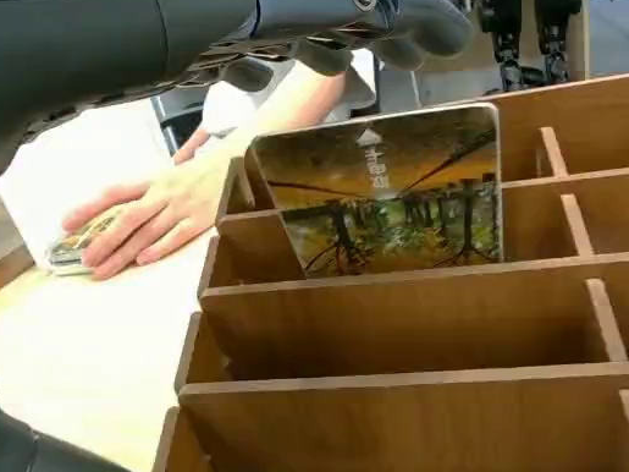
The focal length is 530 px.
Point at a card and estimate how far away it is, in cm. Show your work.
Position in the image: (381, 182)
Opposite edges: (274, 200), (498, 182)
Apparent size = sqrt((498 - 274)^2 + (200 - 182)^2) = 225 px
Physical size ≈ 5.3 cm
Depth = focal length * physical size / apparent size = 530 * 5.3 / 225 = 12.5 cm
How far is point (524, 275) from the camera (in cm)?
12.3
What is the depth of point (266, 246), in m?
0.159
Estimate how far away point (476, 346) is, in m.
0.135
